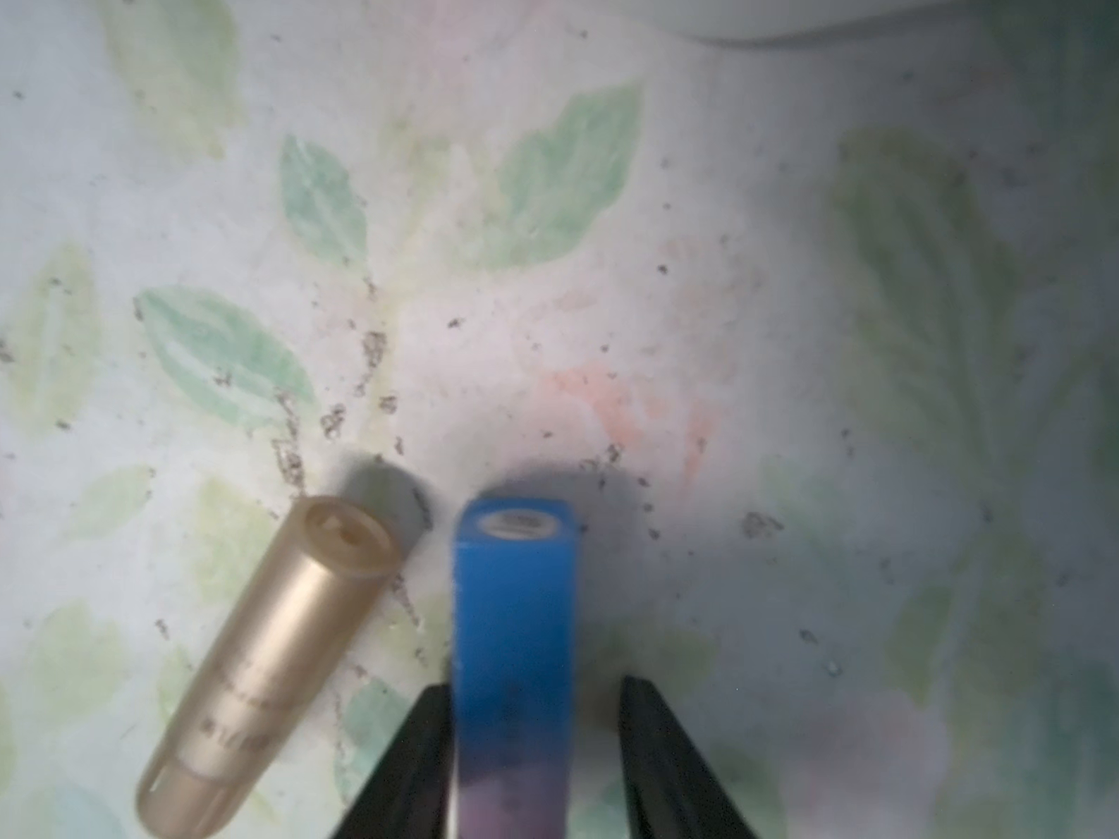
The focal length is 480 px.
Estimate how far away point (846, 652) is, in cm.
9.1
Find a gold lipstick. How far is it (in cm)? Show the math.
Position in the image: (332, 558)
Endpoints: (214, 643), (308, 705)
Span in the image = sqrt((308 - 214)^2 + (705 - 643)^2) = 113 px
True span: about 1.9 cm
Depth = focal length * true span / span in the image = 480 * 1.9 / 113 = 8.1 cm
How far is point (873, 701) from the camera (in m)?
0.092
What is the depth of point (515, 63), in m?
0.078
